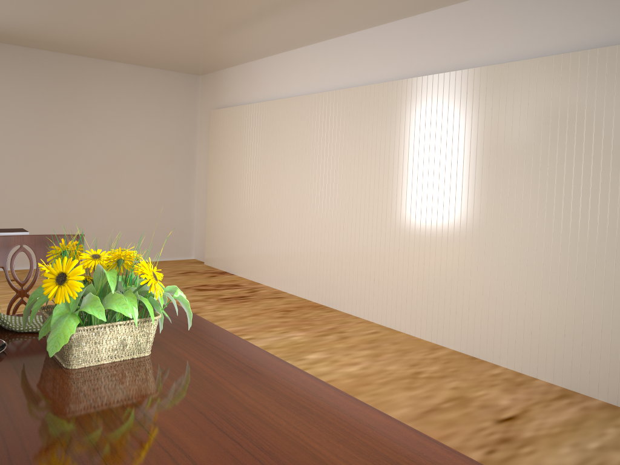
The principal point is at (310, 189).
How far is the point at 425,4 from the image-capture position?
3.90 meters

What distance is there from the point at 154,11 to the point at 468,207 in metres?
2.91

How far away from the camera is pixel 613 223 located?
2.91 meters

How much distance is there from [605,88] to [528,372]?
1732 millimetres

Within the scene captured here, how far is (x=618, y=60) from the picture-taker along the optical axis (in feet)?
9.54

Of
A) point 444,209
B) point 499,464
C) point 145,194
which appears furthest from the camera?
point 145,194

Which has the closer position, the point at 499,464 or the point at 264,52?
the point at 499,464

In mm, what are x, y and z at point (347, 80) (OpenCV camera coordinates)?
(338, -972, 4781)

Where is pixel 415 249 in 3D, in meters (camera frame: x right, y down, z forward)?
(0.79, 0.45, 4.02)

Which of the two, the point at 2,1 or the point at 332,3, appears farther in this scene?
the point at 2,1

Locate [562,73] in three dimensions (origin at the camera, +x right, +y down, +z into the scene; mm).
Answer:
(1487, -685, 3156)

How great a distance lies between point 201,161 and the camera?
7067 millimetres

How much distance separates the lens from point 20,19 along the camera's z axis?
4784 mm

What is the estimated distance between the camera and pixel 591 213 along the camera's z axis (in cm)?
301

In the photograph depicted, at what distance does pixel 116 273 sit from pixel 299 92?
14.6 ft

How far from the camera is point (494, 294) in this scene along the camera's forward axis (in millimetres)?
3481

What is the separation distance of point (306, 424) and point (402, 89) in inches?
141

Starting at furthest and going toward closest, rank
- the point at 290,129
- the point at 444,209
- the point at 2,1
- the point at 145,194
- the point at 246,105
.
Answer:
the point at 145,194
the point at 246,105
the point at 290,129
the point at 2,1
the point at 444,209

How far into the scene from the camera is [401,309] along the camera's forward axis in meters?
4.12

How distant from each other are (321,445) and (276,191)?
4.78 metres

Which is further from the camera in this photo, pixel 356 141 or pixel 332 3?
pixel 356 141

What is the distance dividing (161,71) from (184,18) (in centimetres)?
245

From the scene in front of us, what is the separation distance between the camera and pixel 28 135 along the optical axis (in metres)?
5.94
